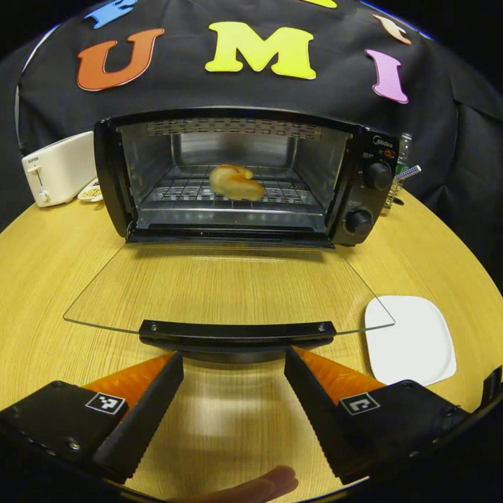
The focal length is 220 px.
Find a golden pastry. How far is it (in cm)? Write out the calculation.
Position in the image: (236, 183)
Endpoints: (208, 181), (258, 183)
Apparent span = √((258 - 208)² + (183 - 181)²) = 50 px
True span ≈ 6.3 cm
Depth = focal length · true span / apparent span = 220 · 6.3 / 50 = 27.7 cm
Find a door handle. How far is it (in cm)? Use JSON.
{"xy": [236, 332], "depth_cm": 15.3}
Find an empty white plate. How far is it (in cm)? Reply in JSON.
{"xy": [409, 339], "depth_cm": 17.3}
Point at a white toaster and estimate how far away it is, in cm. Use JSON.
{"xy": [59, 168], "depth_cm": 30.9}
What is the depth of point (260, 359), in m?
0.15
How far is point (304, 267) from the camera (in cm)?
26.3
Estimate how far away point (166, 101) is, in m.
0.46
